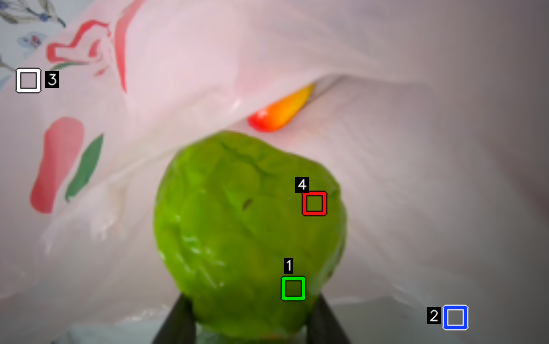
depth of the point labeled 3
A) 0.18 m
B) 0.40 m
A
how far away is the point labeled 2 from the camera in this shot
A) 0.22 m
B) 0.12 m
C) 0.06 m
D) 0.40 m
A
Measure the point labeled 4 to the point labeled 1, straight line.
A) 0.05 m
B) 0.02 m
B
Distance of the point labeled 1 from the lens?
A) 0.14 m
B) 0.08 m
B
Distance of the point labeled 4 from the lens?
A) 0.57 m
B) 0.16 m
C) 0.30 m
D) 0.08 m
D
